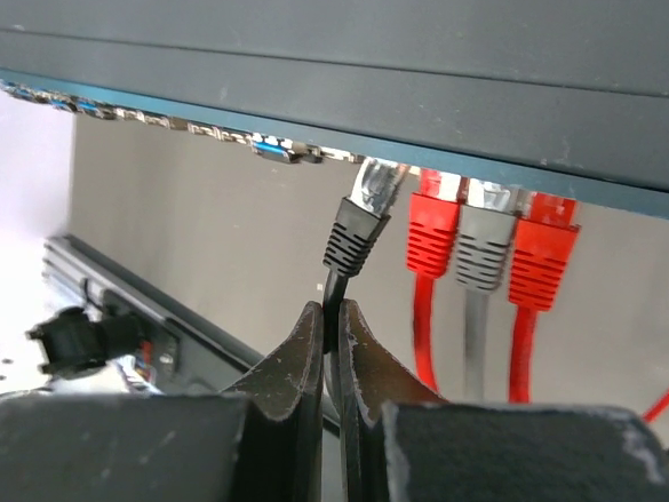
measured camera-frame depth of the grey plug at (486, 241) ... 11.2 centimetres.
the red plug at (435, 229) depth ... 12.0 centimetres.
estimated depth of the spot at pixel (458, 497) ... 3.0 centimetres.
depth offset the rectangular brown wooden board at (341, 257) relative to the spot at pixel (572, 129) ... Not in frame.
